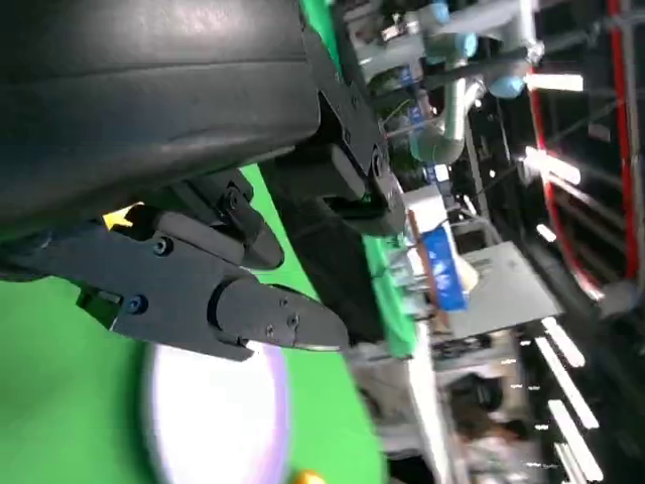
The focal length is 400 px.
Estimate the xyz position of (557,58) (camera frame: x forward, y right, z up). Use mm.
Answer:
(4365, 2557, 2060)

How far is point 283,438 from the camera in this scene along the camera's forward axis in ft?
1.236

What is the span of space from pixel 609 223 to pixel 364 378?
3334 millimetres

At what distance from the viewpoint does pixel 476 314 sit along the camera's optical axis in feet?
4.561

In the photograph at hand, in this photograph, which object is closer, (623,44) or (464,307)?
(464,307)

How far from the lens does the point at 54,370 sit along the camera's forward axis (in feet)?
0.670

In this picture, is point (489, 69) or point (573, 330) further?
point (573, 330)

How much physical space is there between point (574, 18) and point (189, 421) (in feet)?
15.337

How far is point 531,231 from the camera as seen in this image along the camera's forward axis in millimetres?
5743

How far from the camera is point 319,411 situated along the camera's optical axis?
55.2 centimetres

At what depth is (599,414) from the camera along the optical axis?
14.378 feet

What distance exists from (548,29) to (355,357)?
4.388m

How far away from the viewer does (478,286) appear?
4.931 feet

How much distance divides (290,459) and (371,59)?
5.086 feet

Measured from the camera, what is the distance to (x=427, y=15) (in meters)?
1.323

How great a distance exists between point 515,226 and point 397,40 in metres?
4.963

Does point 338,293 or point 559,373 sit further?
point 559,373

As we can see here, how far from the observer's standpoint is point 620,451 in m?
4.123

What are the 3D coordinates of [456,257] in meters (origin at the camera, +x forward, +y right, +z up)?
(1.111, 0.358, -0.040)

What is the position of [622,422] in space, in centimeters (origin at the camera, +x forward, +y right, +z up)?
(407.6, 305.9, -187.5)

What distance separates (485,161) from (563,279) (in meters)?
1.893

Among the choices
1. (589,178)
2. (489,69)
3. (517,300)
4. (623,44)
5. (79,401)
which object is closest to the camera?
(79,401)

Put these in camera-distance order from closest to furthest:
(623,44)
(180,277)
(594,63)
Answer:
1. (180,277)
2. (623,44)
3. (594,63)
